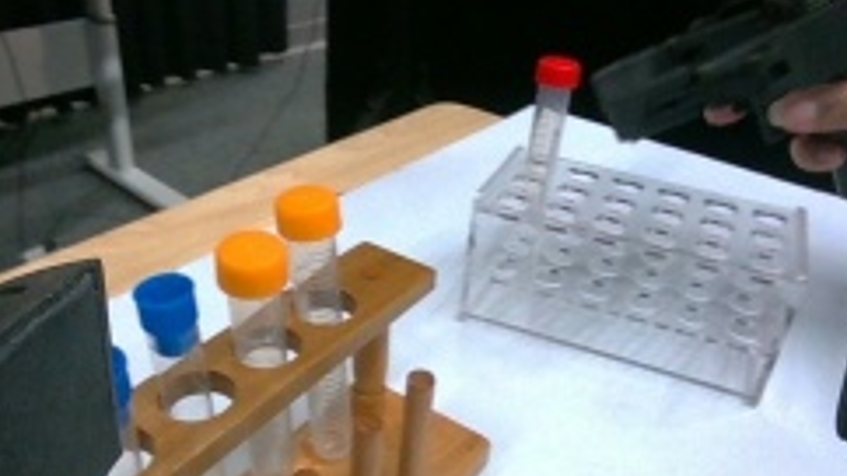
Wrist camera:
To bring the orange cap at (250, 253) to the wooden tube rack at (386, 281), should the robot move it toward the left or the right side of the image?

right

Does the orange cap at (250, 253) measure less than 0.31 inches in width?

no

